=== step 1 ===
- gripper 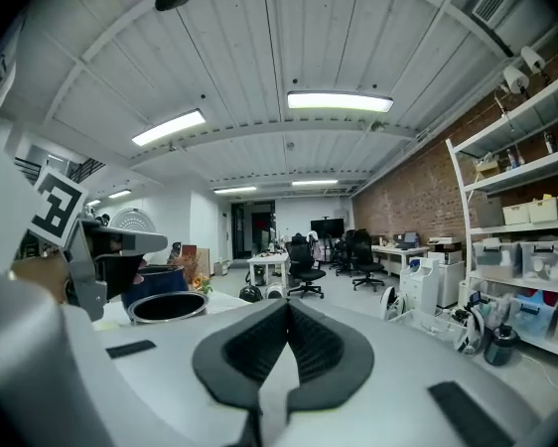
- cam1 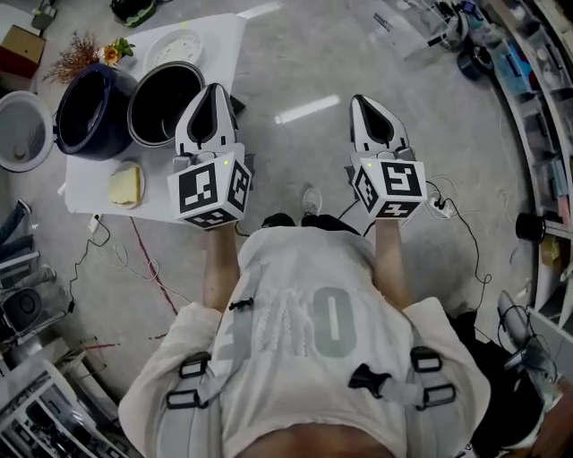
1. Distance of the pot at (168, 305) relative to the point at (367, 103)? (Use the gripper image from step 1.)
2.26m
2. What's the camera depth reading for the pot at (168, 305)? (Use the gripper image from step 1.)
0.42m
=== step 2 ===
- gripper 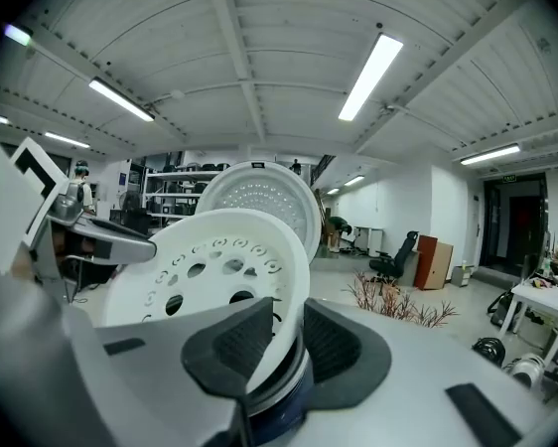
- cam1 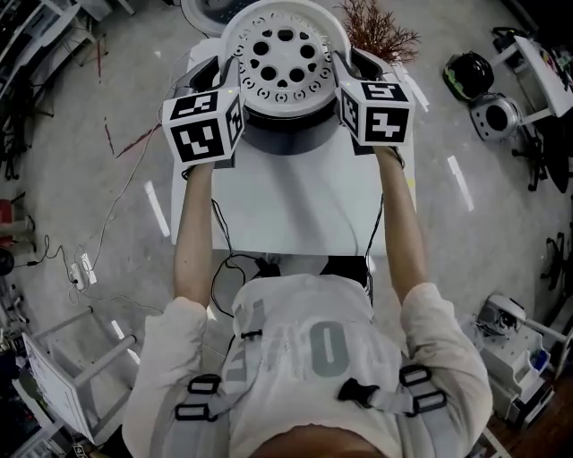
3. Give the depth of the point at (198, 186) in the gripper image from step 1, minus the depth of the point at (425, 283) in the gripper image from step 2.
1.99m
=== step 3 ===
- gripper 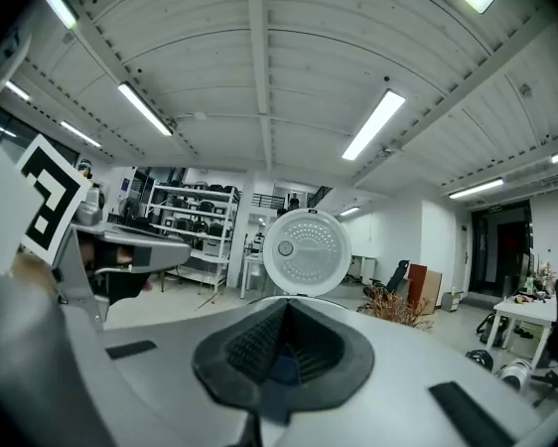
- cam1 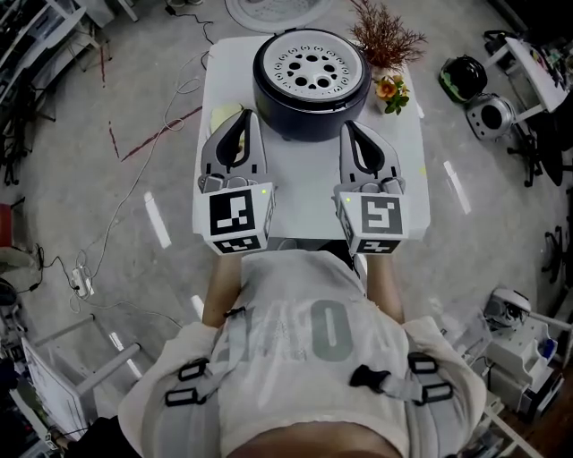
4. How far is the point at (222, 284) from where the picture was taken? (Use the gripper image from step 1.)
3.46m
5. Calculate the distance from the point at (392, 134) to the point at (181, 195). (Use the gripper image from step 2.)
4.17m
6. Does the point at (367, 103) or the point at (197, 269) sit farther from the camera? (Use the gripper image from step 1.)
The point at (367, 103)
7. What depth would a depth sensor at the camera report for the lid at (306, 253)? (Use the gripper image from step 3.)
0.44m
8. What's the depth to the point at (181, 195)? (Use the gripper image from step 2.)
2.66m
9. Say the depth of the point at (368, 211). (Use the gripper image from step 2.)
4.02m
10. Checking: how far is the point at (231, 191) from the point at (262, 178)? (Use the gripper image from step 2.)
0.07m
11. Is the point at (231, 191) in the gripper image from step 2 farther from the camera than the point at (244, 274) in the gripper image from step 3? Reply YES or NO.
NO
